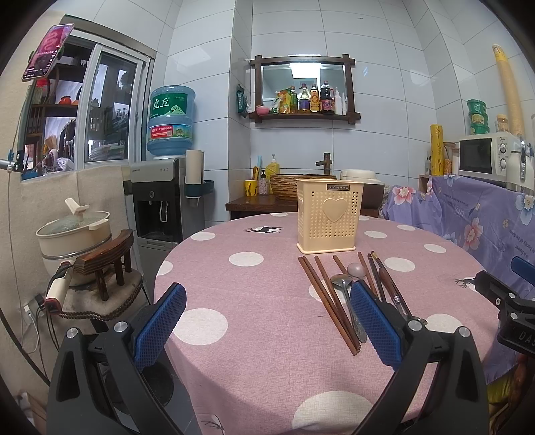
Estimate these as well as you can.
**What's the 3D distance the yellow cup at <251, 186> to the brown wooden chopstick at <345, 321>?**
116.8 centimeters

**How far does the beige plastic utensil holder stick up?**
14.7 centimeters

